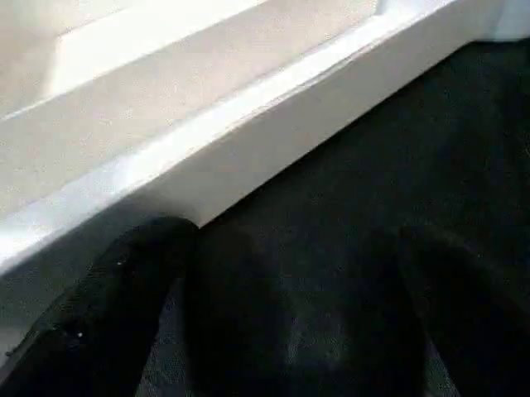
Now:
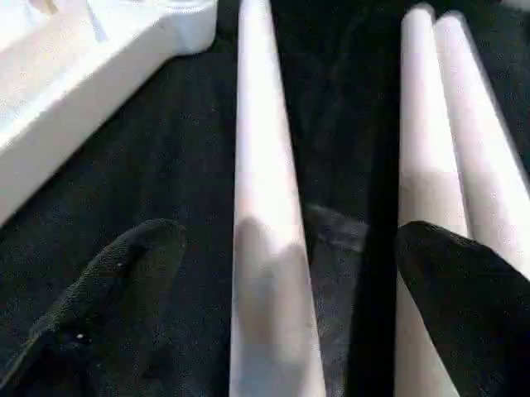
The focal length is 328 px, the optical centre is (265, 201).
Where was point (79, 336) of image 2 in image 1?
on the gripper
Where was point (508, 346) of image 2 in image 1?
on the gripper
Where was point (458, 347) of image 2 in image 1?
on the gripper
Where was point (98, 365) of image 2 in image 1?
on the gripper
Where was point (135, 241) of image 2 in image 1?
on the gripper
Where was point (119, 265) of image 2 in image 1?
on the gripper
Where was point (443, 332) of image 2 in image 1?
on the gripper
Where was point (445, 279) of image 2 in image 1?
on the gripper
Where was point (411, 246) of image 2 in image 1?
on the gripper
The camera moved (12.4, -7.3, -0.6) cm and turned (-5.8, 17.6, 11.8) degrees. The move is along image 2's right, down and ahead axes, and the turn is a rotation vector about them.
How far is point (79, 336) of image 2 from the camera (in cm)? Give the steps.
In image 1: it moves with the camera, so can't triangulate
Depth by eye ≈ 5.4 cm
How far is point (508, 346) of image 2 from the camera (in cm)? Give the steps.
In image 1: it moves with the camera, so can't triangulate
Depth by eye ≈ 5.7 cm
